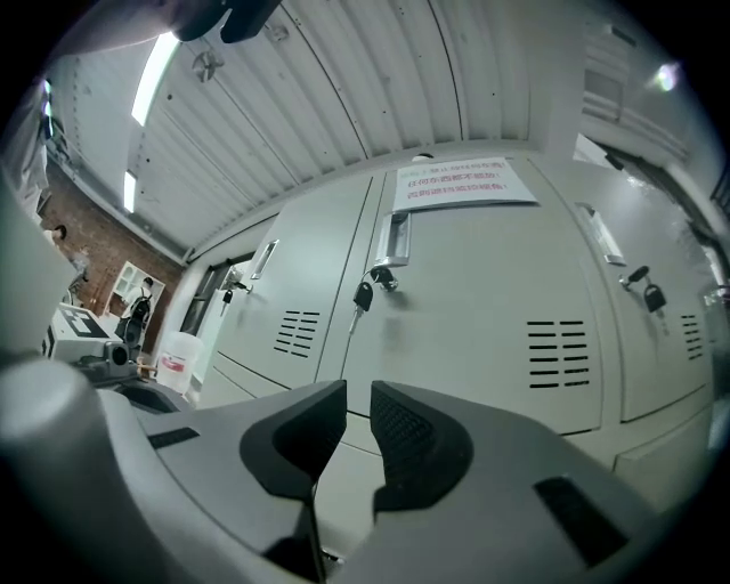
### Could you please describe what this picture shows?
A two-jawed gripper is in front of a row of pale metal lockers with keys hanging from their locks, in a room with a ribbed ceiling and a few people in the background.

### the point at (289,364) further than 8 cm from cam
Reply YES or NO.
YES.

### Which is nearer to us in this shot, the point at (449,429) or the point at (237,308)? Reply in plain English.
For the point at (449,429) versus the point at (237,308), closer to the camera is the point at (449,429).

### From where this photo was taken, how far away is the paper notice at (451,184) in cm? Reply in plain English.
Relative to the camera, the paper notice at (451,184) sits at a depth of 22.7 cm.

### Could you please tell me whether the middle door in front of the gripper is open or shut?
The middle door is shut.

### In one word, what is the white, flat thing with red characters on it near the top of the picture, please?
Notice

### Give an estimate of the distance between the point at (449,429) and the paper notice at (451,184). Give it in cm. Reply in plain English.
Straight-line distance, the point at (449,429) to the paper notice at (451,184): 30.5 cm.

